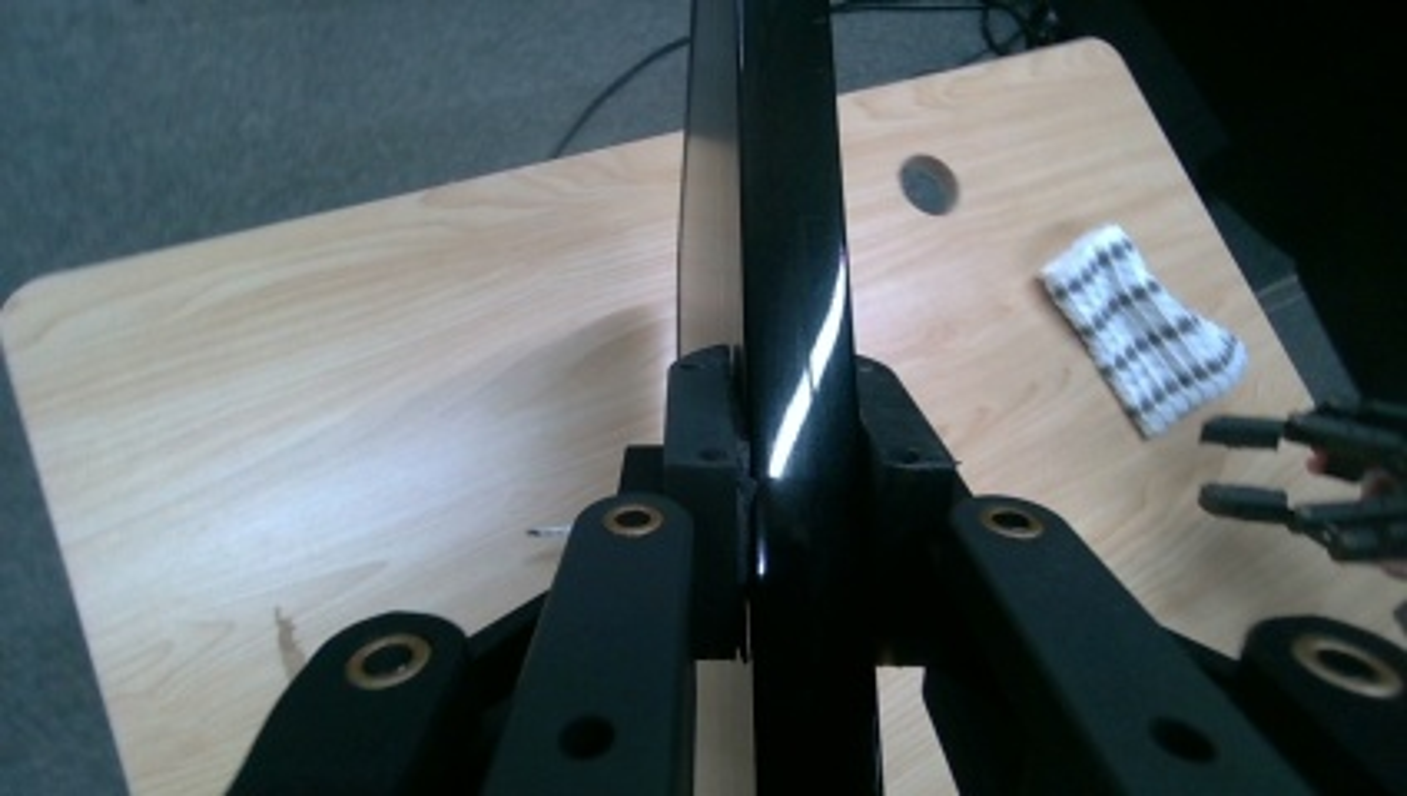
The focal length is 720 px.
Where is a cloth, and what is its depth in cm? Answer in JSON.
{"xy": [1169, 359], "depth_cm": 50.9}
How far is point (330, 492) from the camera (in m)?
0.369
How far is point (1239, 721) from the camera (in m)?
0.050
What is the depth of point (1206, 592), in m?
0.499
